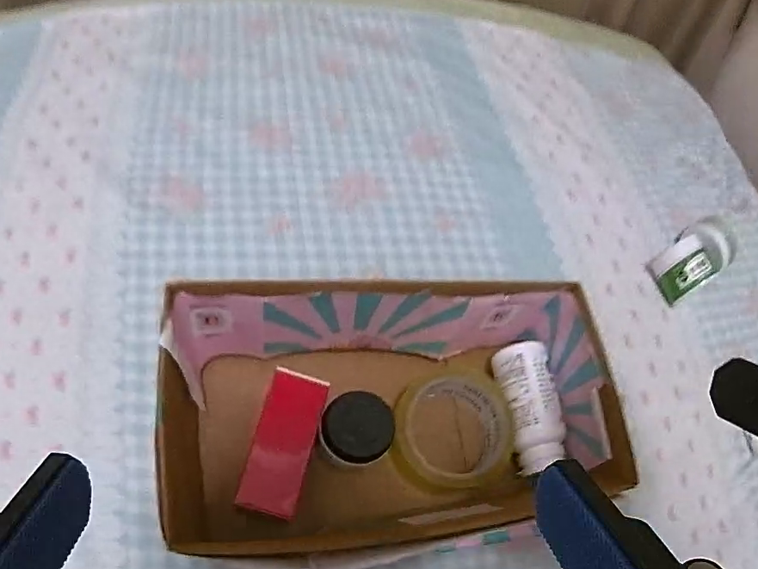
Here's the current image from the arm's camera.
Would nudging the white bottle at [526, 404] rightward in the camera's view give it more room from the green-labelled jar at [692, 270]? no
Trimming one side off the image so that the white bottle at [526, 404] stays in, which side goes, the left or right? left
Which side of the frame, left or right, would you cut away to lose the green-labelled jar at [692, 270] while keeping the black-lidded jar at [356, 429]? right
